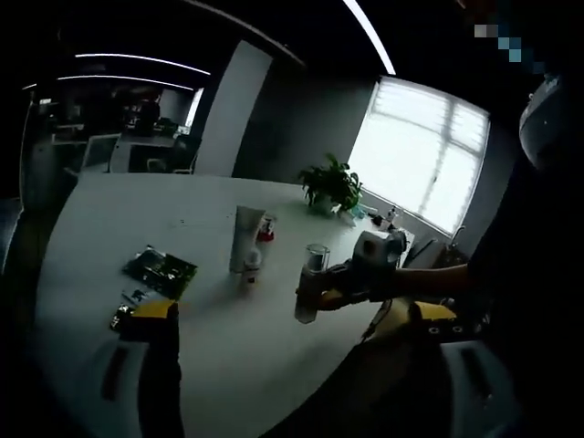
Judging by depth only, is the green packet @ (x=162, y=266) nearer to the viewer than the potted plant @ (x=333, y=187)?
Yes.
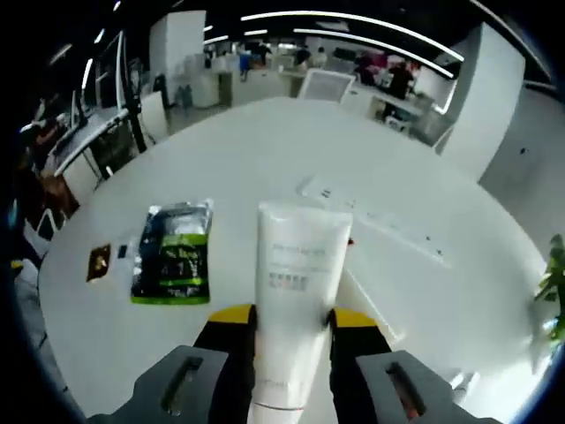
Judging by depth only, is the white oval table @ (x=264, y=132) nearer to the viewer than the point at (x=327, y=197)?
No.
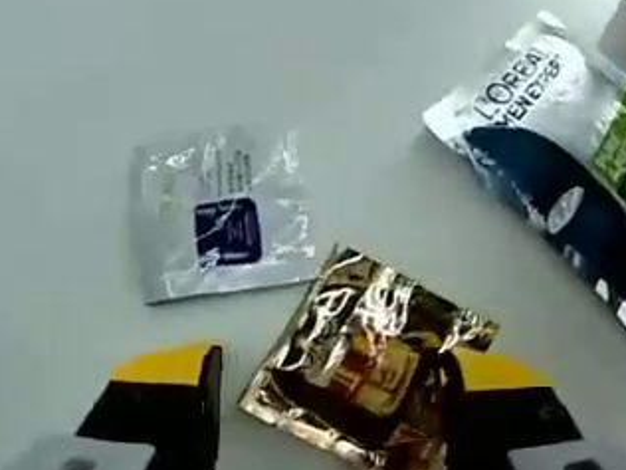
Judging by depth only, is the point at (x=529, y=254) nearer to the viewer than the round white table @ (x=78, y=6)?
Yes.
